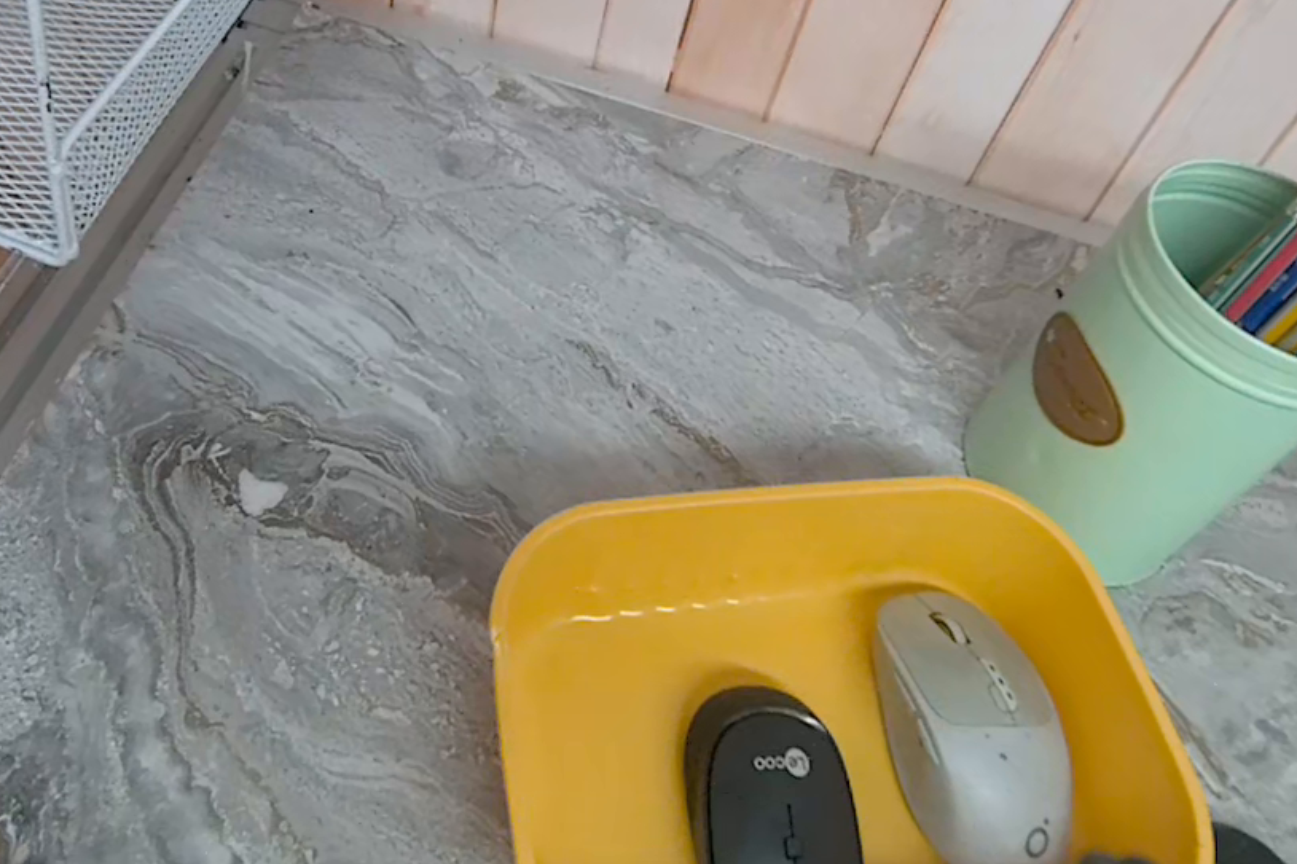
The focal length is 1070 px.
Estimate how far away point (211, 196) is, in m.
0.540
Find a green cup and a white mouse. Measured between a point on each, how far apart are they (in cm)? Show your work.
Green cup: at (1152, 410), depth ≈ 40.9 cm
White mouse: at (983, 762), depth ≈ 38.0 cm
Gap in the image plane ≈ 13.7 cm
Depth gap = 40.9 - 38.0 = 2.9 cm
Distance = sqrt(gap in the image plane^2 + depth gap^2) = sqrt(13.7^2 + 2.9^2) = 14.0 cm
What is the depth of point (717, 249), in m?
0.570
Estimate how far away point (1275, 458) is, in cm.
41.4
